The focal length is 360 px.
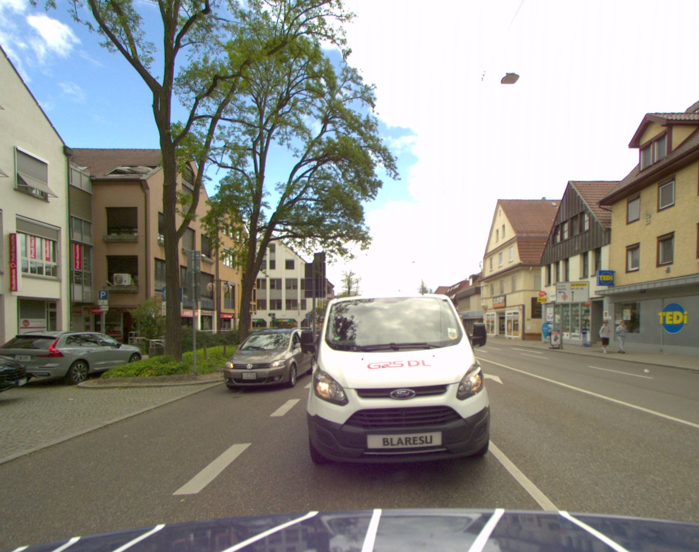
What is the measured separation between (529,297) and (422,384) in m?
33.7

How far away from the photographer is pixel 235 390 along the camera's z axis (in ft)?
28.6

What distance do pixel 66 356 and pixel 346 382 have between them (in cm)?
1171

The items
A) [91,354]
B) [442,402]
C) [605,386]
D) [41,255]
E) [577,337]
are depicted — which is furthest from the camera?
[577,337]

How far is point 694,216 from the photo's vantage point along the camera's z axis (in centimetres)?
1510

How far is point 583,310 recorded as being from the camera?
2319 cm

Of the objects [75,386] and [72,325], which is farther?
[72,325]

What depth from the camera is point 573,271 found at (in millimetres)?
24516

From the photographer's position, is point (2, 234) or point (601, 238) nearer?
point (2, 234)

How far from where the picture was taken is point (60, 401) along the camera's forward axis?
9.41 meters

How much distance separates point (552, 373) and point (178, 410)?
10473 millimetres

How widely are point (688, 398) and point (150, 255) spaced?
1112 inches

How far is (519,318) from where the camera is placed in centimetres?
3373

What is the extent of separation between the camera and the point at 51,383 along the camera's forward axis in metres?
12.5

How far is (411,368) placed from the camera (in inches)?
134

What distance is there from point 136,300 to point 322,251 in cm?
1302

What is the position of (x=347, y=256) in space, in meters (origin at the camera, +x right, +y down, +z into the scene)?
(0.01, -1.01, 21.39)

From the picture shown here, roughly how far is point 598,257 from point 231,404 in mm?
23674

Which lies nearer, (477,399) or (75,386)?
(477,399)

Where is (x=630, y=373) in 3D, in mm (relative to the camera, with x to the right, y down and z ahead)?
(9011, 3091, 10512)

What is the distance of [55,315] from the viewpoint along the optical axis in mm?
21601

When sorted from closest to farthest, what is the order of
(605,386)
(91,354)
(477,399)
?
1. (477,399)
2. (605,386)
3. (91,354)

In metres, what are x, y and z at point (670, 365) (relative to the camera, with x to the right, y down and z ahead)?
(12.04, 3.29, 12.19)
